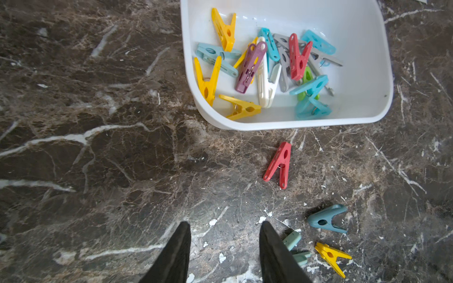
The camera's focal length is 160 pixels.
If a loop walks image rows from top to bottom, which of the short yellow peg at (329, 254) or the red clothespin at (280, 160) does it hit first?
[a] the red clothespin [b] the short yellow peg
a
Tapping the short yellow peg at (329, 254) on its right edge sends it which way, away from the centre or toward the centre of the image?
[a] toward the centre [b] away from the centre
a
